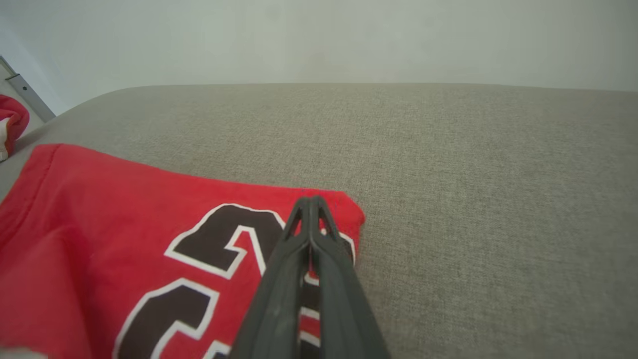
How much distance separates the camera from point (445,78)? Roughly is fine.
17 inches
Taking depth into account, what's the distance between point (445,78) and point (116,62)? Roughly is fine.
31 inches
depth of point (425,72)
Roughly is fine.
17 inches
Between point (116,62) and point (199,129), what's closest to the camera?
point (199,129)
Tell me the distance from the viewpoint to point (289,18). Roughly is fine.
17 inches
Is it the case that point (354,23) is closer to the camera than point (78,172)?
no
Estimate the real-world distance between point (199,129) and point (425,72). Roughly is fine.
15 inches
